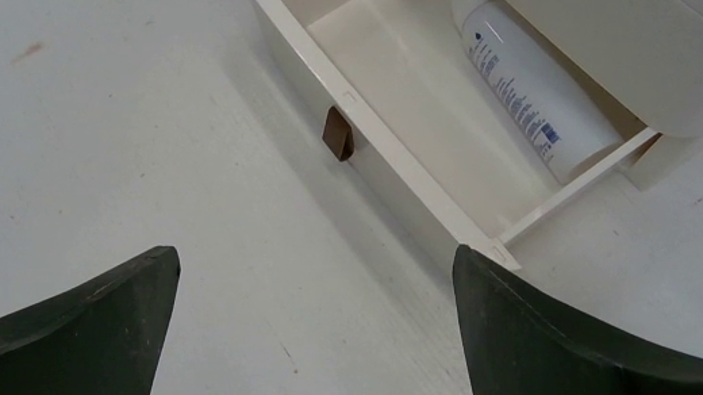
Operator: Relative to the white tube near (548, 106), is steering to the right a move away from or toward it? Format: JSON
Robot: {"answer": "toward"}
Operator: Which side of the white tube would you tap to send it away from the middle of the picture, right or left? Format: JSON
Robot: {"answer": "left"}
